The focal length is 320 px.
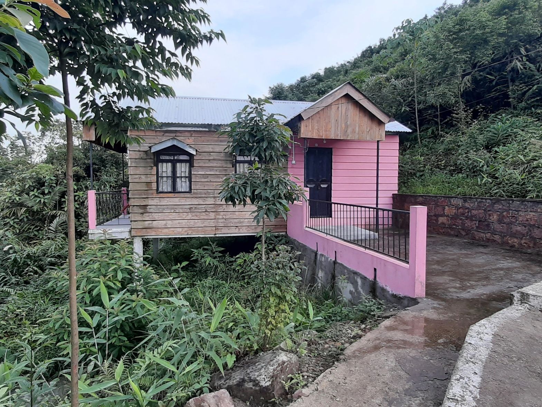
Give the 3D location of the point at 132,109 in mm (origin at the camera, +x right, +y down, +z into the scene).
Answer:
(-1084, -740, 2512)

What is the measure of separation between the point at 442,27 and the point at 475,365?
12.8m

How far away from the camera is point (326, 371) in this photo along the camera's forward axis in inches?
108

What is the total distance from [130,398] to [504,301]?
4.22 meters

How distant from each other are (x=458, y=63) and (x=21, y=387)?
13.9 meters

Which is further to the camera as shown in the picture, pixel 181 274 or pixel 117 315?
pixel 181 274

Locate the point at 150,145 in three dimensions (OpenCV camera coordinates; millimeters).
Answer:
(-2891, -1388, 7656)

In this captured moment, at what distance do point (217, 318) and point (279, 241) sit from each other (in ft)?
16.7

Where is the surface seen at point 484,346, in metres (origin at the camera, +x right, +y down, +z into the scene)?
(1.75, 1.18, 2.63)

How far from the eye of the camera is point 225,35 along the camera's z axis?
2.79m

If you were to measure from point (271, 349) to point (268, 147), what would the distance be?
301 centimetres

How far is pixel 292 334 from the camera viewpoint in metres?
3.47

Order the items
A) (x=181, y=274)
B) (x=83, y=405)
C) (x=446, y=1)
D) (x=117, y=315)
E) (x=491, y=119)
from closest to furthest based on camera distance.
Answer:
(x=83, y=405)
(x=117, y=315)
(x=181, y=274)
(x=491, y=119)
(x=446, y=1)

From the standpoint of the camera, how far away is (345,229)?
646 centimetres

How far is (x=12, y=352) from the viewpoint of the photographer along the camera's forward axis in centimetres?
428

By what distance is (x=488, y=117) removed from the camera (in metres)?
11.4

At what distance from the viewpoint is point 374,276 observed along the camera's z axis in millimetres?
4785

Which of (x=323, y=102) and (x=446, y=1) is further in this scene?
(x=446, y=1)

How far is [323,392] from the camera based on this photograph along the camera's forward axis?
8.12ft

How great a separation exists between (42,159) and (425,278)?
50.5 ft

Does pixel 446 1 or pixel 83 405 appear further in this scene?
pixel 446 1

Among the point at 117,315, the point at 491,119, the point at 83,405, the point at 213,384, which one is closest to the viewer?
the point at 83,405

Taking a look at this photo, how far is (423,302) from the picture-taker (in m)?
4.00
